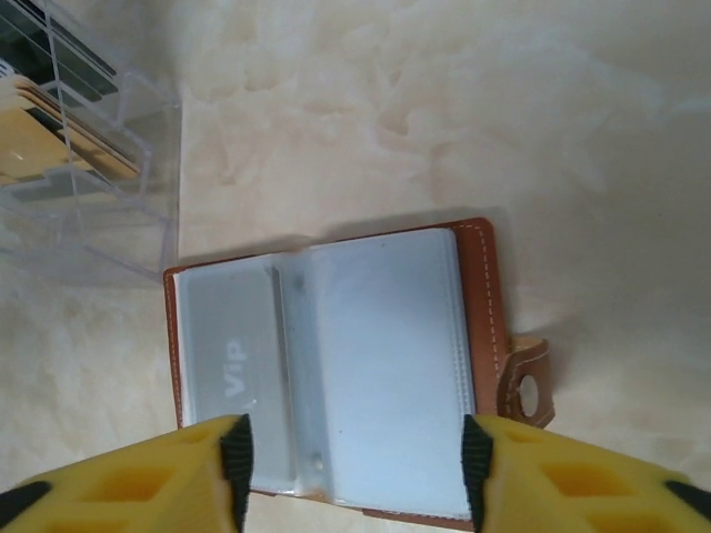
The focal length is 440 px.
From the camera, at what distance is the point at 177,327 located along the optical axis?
208 millimetres

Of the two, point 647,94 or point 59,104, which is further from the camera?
point 59,104

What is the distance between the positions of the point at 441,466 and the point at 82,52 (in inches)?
8.50

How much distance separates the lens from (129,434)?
0.776 feet

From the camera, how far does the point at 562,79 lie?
13.9cm

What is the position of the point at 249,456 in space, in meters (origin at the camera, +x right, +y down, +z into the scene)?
(-0.022, 0.039, 0.092)

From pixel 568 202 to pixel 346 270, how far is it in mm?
78

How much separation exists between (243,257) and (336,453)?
0.301 feet

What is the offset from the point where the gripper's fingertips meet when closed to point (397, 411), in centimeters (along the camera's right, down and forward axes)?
(1.4, 1.3, 5.7)

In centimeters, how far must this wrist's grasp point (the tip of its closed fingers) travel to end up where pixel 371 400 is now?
6.2

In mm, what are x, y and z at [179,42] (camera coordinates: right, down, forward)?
(-91, -118, 224)

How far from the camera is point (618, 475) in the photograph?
65 mm

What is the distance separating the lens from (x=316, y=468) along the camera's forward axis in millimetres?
165

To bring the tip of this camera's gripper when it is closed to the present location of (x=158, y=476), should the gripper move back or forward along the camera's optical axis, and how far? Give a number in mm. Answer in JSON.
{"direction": "back", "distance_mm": 22}

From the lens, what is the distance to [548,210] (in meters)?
0.14

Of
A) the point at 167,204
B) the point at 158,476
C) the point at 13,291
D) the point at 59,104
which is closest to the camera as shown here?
the point at 158,476

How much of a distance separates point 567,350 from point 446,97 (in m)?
0.10

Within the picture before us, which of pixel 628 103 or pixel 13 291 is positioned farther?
pixel 13 291

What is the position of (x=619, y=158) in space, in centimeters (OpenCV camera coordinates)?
(8.0, -3.4, 13.1)

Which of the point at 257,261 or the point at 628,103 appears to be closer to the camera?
the point at 628,103

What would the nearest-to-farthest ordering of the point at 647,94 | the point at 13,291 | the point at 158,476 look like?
the point at 158,476 < the point at 647,94 < the point at 13,291

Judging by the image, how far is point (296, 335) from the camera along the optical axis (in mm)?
170

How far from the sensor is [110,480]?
6.8cm

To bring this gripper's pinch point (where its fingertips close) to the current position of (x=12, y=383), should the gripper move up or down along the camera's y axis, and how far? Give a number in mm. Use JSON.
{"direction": "down", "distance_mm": 42}

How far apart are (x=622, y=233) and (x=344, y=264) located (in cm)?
9.0

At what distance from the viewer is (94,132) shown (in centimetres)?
18.6

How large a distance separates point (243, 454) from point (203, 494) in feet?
0.07
